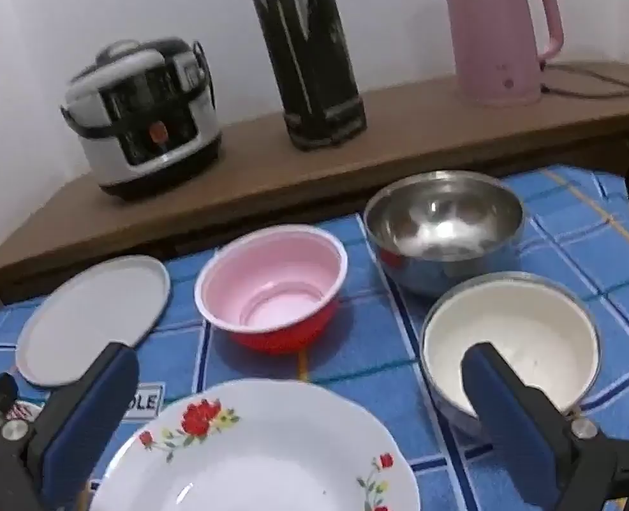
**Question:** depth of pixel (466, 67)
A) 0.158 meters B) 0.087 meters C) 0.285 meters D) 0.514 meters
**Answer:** D

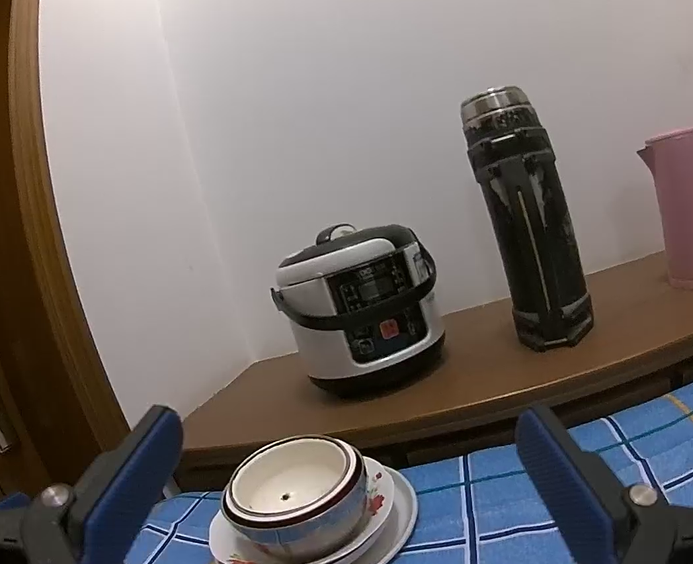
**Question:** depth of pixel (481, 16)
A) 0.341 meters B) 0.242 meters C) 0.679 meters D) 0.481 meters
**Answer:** C

